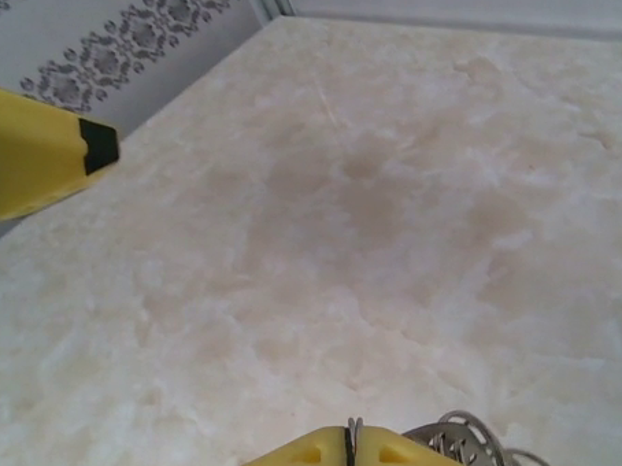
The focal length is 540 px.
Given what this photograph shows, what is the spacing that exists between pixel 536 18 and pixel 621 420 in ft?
1.345

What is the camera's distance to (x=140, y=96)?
2.381 feet

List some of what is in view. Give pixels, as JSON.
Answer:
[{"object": "keyring", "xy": [487, 451]}]

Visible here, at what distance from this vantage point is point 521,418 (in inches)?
10.11

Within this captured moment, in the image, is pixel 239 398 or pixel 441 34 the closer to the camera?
pixel 239 398

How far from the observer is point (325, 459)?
78 mm

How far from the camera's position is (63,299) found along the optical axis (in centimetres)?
48.8

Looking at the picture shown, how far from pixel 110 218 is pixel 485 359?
0.409 metres

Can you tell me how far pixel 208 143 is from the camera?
584 millimetres

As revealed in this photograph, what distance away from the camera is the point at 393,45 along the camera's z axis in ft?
1.875

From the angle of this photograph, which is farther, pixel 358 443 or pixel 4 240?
pixel 4 240

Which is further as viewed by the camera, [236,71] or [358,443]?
[236,71]

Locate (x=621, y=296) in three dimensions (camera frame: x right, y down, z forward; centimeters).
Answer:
(16.8, 3.4, 27.8)

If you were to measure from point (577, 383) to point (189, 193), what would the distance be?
1.261ft

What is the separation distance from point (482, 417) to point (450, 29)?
0.415m

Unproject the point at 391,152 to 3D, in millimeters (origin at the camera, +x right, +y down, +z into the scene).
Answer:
(67, -66, 446)

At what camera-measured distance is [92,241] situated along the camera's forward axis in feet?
1.768

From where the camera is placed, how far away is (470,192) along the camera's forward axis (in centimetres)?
37.8
